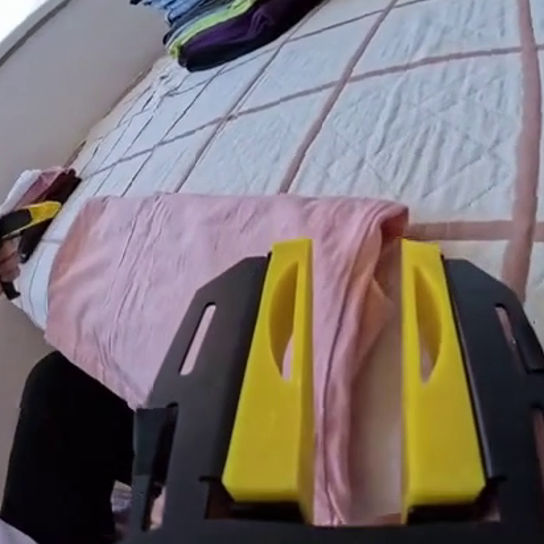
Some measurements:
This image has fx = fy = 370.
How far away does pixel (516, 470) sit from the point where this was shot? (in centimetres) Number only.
5.0
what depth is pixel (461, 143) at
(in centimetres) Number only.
19.6
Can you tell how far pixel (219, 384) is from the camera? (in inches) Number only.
3.1
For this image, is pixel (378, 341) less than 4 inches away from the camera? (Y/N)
N
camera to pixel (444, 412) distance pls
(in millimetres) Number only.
64
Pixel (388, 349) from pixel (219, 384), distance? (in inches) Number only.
4.6
